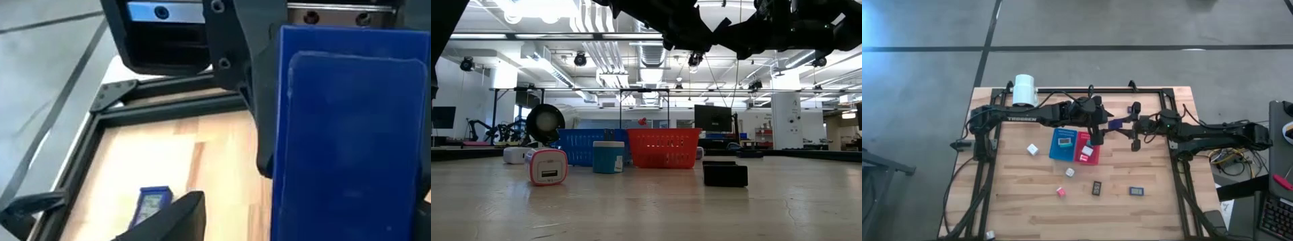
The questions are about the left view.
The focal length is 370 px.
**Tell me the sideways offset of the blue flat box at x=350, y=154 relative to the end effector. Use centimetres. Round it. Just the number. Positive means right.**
+1

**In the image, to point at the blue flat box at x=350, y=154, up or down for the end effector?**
up

